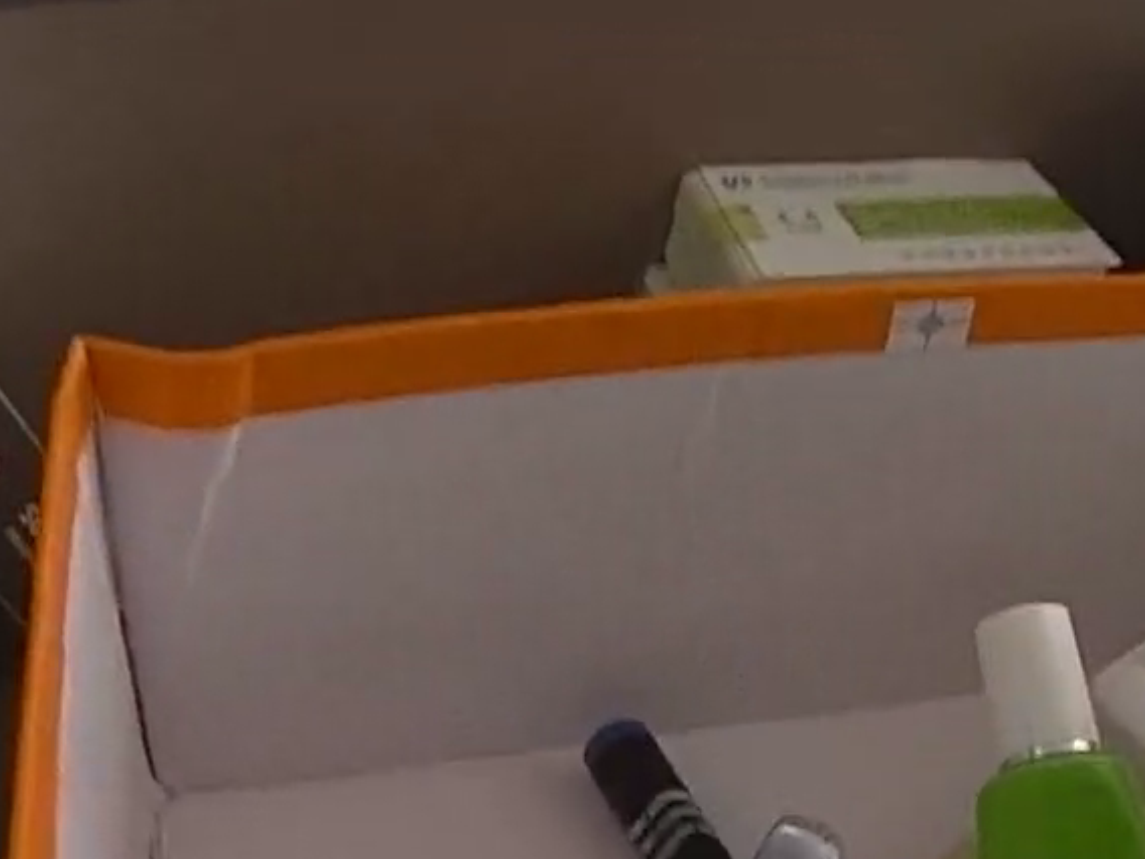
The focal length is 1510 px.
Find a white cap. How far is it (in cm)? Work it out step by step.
Pixel: (1037, 672)
Edges: (1017, 608), (1051, 753)
Apparent span = √((1051 − 1017)² + (753 − 608)²) = 149 px
True span ≈ 2.4 cm
Depth = focal length × true span ÷ apparent span = 1510 × 2.4 ÷ 149 = 24.3 cm
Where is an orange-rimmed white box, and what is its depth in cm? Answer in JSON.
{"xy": [341, 579], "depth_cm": 24.9}
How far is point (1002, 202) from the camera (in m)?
0.360
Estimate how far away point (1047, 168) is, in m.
0.382
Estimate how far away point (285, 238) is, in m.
0.330
